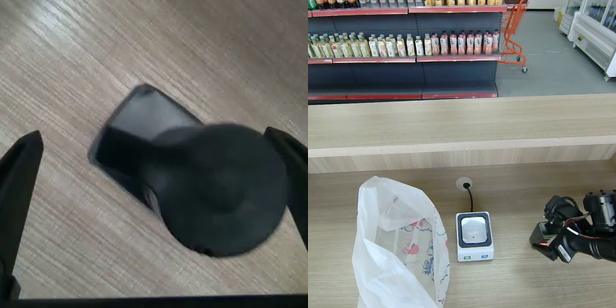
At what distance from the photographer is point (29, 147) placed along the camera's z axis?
101mm

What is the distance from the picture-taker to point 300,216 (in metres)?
0.101

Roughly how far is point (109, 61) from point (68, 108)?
42 millimetres

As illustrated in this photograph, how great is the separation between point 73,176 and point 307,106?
17.8 cm

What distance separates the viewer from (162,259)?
202 mm

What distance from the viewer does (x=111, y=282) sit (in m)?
0.197

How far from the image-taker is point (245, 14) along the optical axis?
202 millimetres

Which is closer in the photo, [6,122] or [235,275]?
[6,122]

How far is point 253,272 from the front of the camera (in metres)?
0.217

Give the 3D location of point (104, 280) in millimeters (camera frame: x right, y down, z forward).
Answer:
(-35, 89, 195)

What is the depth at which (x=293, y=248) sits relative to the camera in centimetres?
22.2

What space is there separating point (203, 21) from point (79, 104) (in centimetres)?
10.2

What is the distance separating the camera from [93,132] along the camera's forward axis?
7.36 inches

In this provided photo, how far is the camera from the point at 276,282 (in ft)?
0.725

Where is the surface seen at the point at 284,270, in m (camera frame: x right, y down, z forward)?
(0.098, 0.089, 0.221)

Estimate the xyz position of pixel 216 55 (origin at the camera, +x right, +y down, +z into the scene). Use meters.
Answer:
(0.043, -0.069, 0.200)

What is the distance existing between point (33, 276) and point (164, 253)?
93mm

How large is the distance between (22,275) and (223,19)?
226 millimetres

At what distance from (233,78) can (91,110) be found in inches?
4.07
